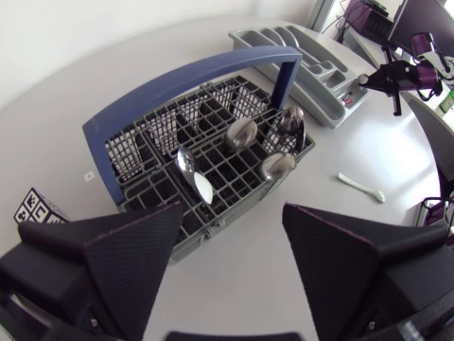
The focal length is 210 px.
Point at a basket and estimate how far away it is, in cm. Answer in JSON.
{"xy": [190, 121], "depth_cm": 23.5}
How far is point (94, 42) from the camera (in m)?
0.456
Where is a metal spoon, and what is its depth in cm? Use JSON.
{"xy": [276, 166], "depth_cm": 20.8}
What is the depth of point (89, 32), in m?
0.422
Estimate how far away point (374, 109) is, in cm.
54.3
